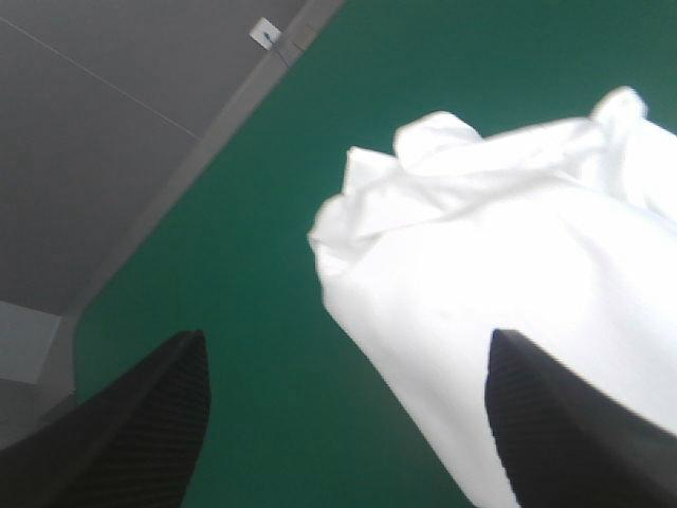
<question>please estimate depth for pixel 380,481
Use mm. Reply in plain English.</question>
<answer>The estimated depth of pixel 380,481 from the camera is 280 mm.</answer>
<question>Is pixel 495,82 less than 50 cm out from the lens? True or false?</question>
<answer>True</answer>
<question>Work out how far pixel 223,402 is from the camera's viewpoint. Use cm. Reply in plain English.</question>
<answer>Looking through the camera, pixel 223,402 is about 38.4 cm away.</answer>
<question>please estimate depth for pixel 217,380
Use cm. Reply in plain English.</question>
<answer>Pixel 217,380 lies at roughly 39.8 cm from the camera.</answer>
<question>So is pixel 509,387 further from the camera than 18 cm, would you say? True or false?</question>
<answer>False</answer>
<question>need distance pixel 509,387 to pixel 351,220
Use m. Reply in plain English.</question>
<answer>The Euclidean distance from pixel 509,387 to pixel 351,220 measures 0.259 m.</answer>
